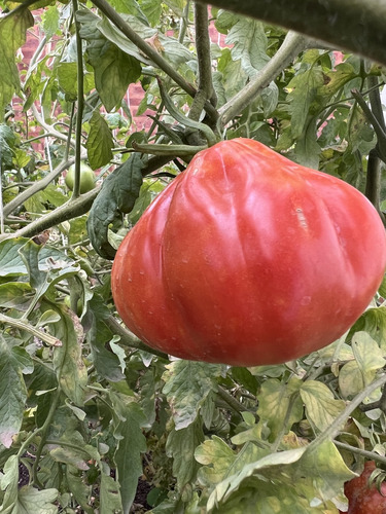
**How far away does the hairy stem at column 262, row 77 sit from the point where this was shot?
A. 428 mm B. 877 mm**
A.

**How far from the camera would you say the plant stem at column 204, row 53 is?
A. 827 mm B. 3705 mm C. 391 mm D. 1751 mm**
C.

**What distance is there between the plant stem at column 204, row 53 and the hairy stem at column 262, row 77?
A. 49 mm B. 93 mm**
A.

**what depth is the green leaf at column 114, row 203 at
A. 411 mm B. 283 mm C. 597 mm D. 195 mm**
A.

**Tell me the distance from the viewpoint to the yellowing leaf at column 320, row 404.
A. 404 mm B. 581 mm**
A.

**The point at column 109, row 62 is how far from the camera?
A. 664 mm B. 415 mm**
B.

